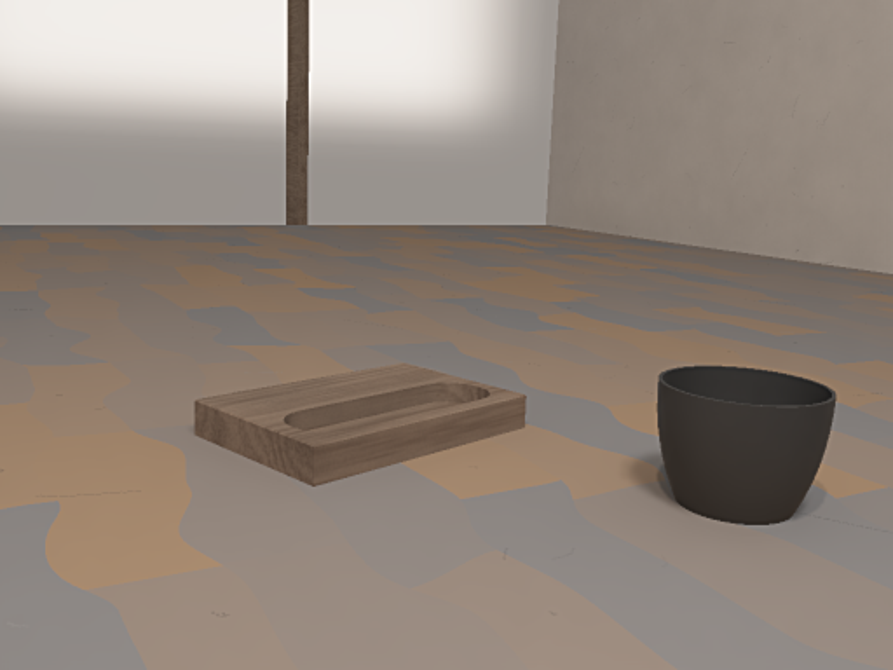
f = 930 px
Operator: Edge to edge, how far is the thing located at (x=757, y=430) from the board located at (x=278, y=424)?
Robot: roughly 2.5 inches
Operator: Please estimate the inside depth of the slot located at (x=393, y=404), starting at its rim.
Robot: roughly 0.3 inches
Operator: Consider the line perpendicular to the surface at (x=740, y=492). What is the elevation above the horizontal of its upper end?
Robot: roughly 17 deg
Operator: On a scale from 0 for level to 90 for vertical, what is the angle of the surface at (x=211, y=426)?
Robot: roughly 90 deg
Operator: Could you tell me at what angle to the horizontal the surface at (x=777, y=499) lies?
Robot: roughly 71 deg
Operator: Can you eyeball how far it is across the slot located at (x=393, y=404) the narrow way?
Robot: roughly 1.0 inches
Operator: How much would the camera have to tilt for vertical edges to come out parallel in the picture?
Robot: roughly 11 deg
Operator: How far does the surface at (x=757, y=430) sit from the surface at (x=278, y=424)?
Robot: roughly 5.4 inches
